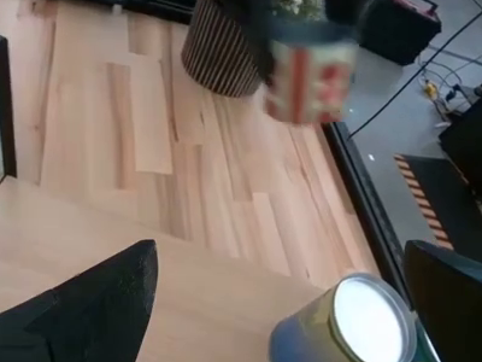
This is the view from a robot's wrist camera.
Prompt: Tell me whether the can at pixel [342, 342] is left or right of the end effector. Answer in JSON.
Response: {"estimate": "right"}

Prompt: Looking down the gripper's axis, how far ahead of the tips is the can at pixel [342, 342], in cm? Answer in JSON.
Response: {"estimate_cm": 10.3}

